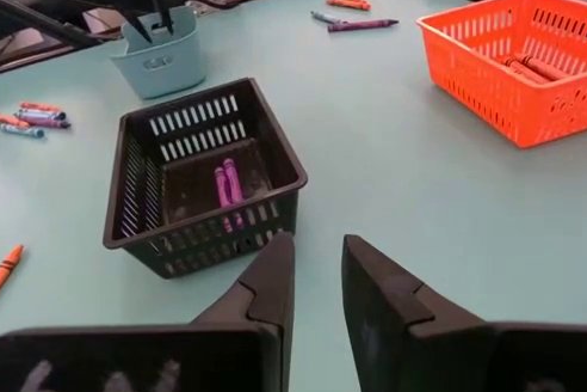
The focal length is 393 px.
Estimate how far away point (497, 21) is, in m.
0.35
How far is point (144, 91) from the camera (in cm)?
45.2
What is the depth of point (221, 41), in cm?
56.7
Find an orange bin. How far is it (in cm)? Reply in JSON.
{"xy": [527, 53], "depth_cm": 35.7}
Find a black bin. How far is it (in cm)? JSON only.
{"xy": [199, 172], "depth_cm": 32.2}
